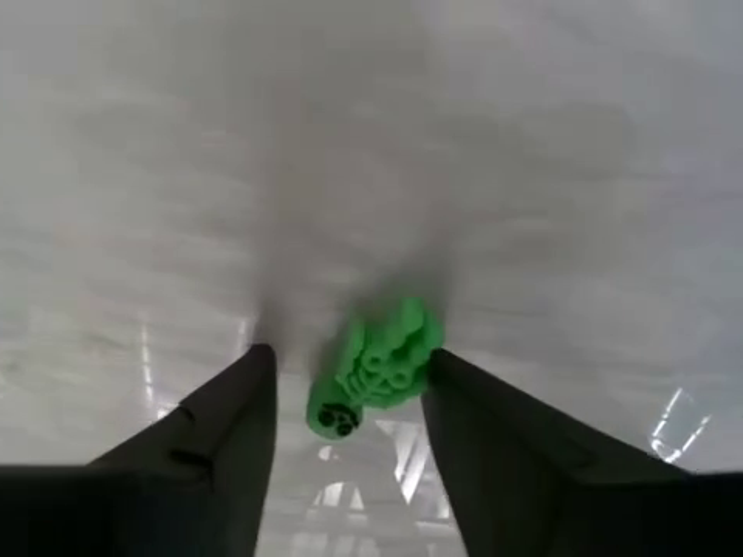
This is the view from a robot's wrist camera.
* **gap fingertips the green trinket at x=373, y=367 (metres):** 0.011
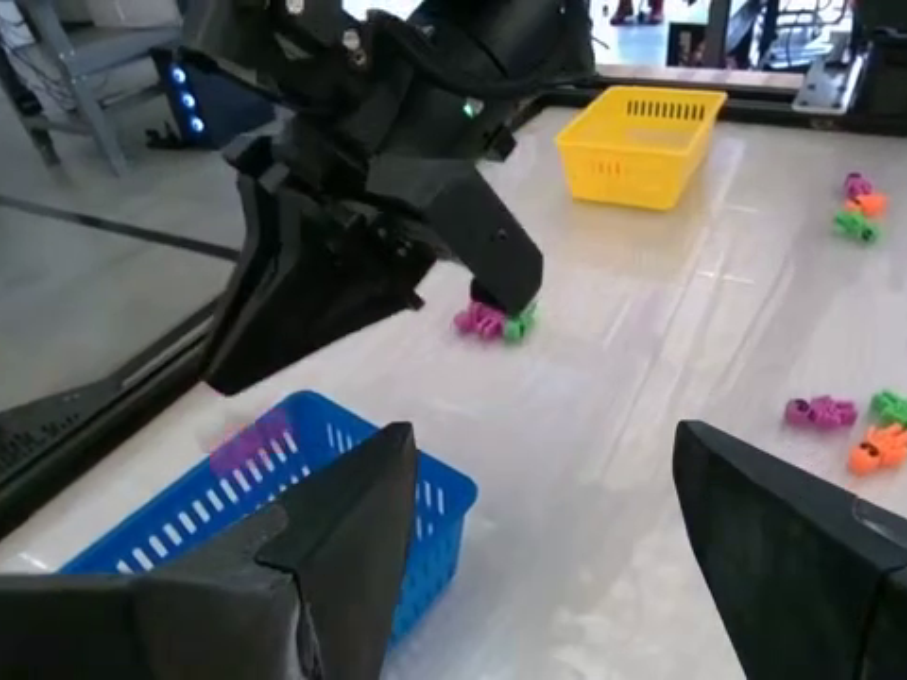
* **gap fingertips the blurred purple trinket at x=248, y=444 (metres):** 0.218
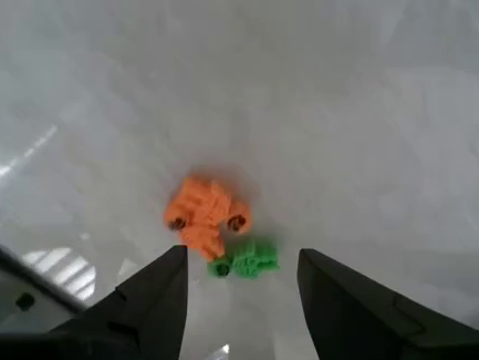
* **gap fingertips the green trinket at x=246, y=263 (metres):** 0.058
